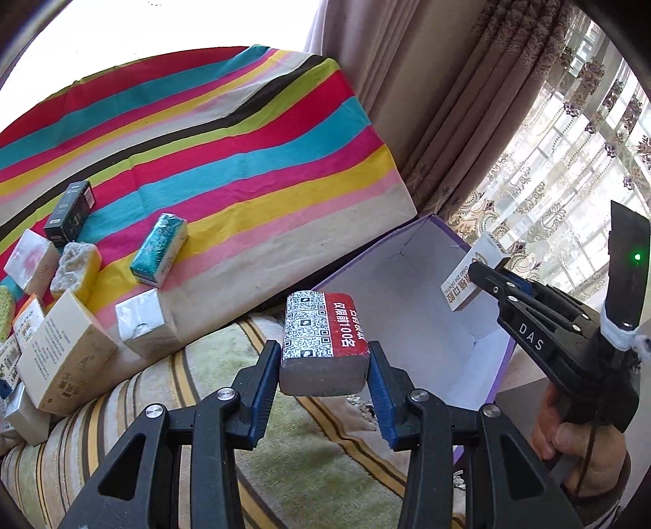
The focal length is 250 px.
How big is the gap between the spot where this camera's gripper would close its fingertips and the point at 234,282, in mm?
132

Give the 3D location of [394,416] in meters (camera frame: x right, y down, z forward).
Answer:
(0.024, 0.043, 0.070)

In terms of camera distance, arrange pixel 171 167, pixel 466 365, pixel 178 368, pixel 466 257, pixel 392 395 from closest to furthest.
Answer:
pixel 392 395 → pixel 178 368 → pixel 466 257 → pixel 171 167 → pixel 466 365

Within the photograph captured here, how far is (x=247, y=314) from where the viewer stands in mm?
233

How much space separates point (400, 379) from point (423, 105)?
1.003 meters

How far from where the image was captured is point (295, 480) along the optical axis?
0.091m

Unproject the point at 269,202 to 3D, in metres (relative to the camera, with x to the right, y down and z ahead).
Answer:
(-0.064, -0.099, 0.297)

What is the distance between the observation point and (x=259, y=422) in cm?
7.3

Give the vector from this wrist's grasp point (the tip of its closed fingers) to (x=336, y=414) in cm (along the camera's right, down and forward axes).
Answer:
(1.0, 4.6, 0.7)

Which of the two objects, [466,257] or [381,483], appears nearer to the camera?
[381,483]

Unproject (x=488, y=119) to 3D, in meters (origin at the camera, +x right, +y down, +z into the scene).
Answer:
(0.561, -0.544, 0.572)

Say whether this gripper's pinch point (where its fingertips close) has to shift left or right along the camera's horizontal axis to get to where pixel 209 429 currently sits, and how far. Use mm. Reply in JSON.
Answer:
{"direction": "left", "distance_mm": 33}

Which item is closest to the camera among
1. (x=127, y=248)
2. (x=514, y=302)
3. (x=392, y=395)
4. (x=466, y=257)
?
(x=392, y=395)

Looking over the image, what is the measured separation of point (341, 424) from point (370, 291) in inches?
11.05

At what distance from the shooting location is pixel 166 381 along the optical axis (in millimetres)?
134

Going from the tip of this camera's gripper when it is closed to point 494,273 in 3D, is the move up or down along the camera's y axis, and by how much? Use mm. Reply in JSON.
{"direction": "up", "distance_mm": 41}

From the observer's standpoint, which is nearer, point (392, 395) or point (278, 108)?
point (392, 395)

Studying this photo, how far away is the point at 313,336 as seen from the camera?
4.43 inches

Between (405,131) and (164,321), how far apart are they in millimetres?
1000

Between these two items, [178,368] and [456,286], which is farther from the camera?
[456,286]

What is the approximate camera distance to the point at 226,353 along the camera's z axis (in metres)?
0.165

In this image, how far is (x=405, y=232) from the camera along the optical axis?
13.74 inches

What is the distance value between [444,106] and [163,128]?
2.977ft

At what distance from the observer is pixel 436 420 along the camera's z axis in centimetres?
6.3

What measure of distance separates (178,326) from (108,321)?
76mm

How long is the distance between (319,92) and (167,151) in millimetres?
283

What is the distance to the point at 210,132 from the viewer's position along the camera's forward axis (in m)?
0.358
